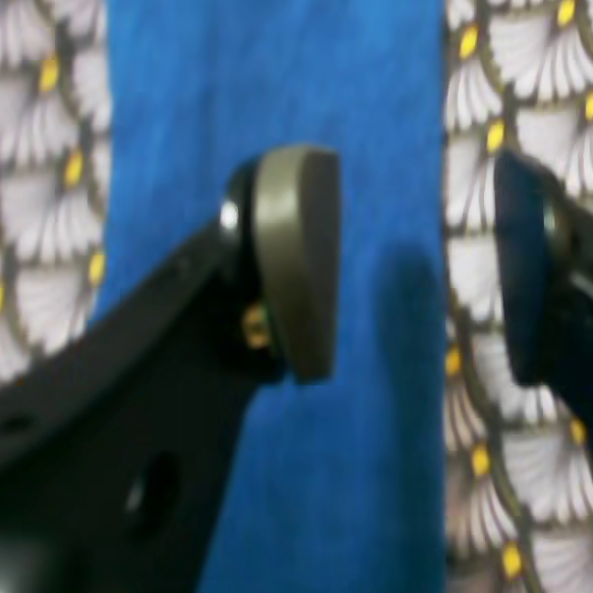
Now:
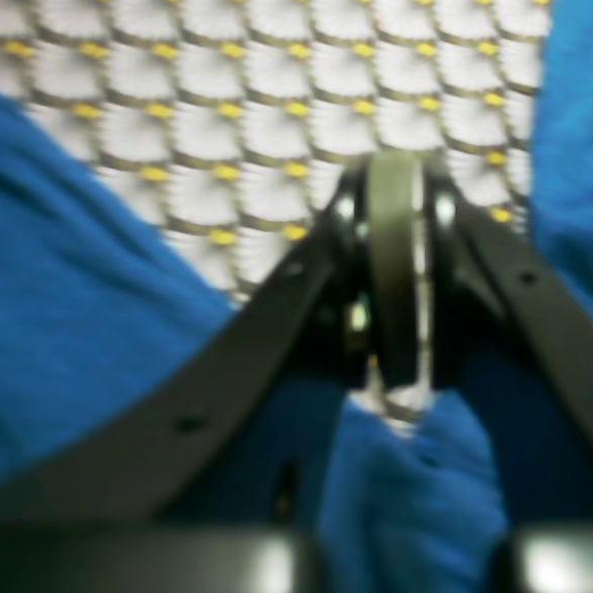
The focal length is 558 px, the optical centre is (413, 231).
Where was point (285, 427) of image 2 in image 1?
on the gripper
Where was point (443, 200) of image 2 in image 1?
moved
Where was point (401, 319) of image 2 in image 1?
on the gripper
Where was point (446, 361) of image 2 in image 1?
on the gripper
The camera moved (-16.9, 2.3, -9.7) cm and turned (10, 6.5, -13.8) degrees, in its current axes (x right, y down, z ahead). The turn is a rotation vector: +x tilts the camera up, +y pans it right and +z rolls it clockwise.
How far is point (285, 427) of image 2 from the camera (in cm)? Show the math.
In image 1: it moves with the camera, so can't triangulate
Depth by eye ≈ 7.1 cm
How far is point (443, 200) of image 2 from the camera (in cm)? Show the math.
In image 1: it moved, so can't triangulate
Depth by eye ≈ 10.1 cm
